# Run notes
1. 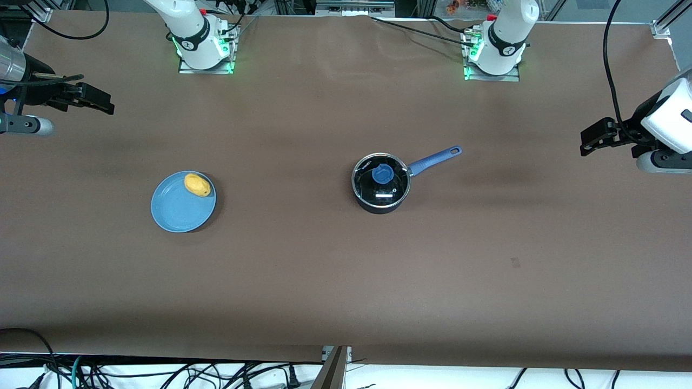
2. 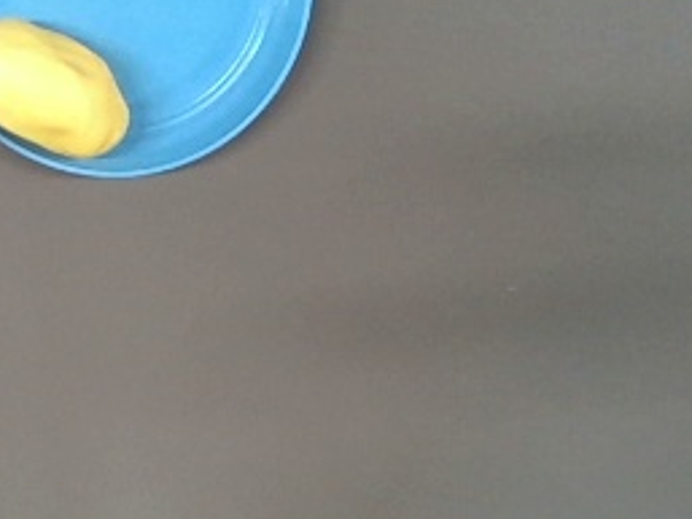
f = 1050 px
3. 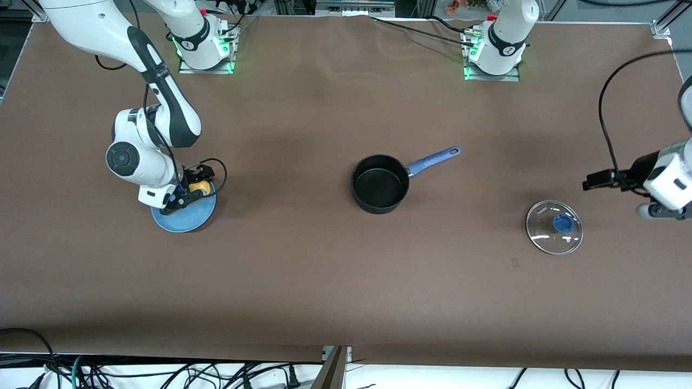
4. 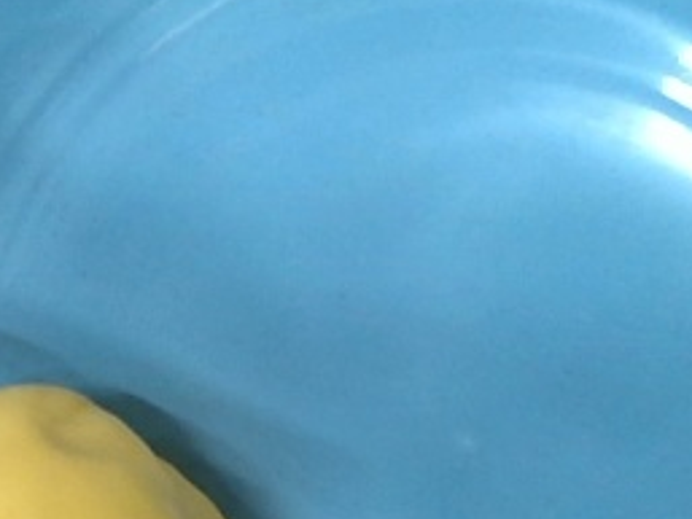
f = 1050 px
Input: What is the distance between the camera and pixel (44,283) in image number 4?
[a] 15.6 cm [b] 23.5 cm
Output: [a] 15.6 cm
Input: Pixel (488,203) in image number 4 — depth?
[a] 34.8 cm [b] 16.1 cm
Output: [b] 16.1 cm
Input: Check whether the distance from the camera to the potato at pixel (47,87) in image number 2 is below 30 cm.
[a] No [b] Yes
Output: [a] No
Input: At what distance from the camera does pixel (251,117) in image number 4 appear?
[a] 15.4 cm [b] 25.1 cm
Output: [a] 15.4 cm
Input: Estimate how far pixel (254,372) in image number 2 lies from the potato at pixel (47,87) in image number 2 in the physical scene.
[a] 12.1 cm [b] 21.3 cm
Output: [b] 21.3 cm
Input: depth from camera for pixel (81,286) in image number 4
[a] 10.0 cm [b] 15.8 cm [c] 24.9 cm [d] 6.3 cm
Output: [b] 15.8 cm
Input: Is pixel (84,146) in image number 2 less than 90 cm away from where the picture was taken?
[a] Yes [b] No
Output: [a] Yes
